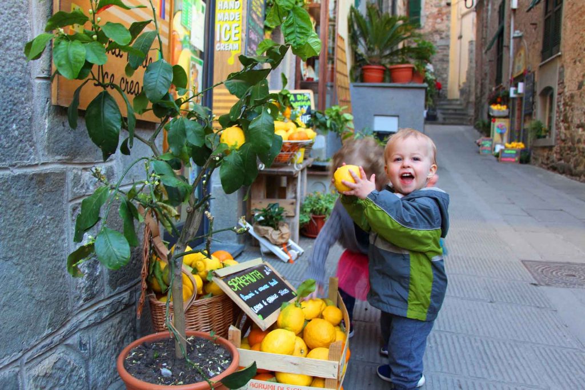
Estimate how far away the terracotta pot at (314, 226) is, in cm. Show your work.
Endpoints: (300, 226), (323, 226)
Real size ~ 24.8 cm
Size in the image = 323 - 300 = 23 px
Focal length ~ 470 px
Depth = focal length * real size / size in the image = 470 * 24.8 / 23 = 506.8 cm
